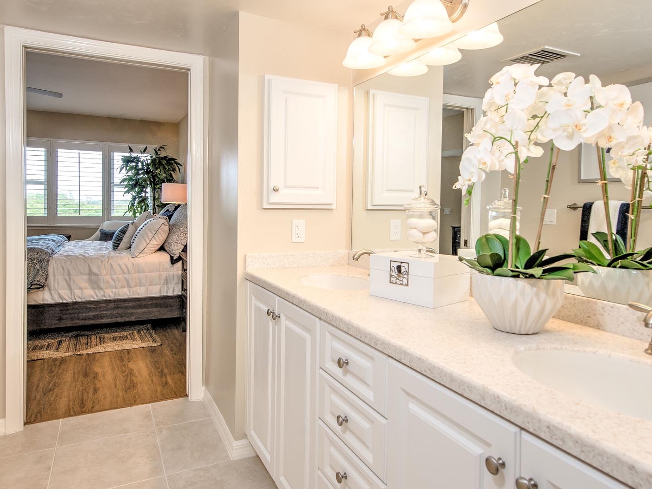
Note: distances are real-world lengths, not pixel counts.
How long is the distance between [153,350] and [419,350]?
329 centimetres

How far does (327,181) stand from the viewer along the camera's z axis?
7.77ft

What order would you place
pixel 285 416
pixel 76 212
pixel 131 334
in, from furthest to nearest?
pixel 76 212 → pixel 131 334 → pixel 285 416

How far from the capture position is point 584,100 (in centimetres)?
108

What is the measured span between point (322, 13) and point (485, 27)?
85 centimetres

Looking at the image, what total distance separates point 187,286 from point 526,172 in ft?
7.19

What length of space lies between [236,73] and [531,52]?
1335 millimetres

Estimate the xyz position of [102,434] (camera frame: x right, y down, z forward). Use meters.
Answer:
(-1.20, 1.01, 2.52)

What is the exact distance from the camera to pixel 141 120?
22.4 ft

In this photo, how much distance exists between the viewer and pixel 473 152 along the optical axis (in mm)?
1257

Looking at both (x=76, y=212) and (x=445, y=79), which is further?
(x=76, y=212)

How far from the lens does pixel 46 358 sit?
358cm

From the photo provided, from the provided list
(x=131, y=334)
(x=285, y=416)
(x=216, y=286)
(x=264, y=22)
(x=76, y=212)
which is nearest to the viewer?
(x=285, y=416)

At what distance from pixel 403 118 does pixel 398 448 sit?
1528 millimetres

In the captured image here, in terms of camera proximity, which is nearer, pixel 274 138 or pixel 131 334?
pixel 274 138

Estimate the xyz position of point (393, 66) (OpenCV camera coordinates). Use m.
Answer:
(0.33, -0.87, 2.15)

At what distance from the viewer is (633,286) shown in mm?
1192

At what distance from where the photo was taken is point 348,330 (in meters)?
1.32

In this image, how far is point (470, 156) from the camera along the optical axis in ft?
4.13

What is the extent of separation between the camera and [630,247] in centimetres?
120

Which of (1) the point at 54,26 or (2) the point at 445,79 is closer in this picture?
(2) the point at 445,79

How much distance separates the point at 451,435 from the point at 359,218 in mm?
1574

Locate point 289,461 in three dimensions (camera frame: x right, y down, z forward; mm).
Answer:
(-140, 811, 1779)
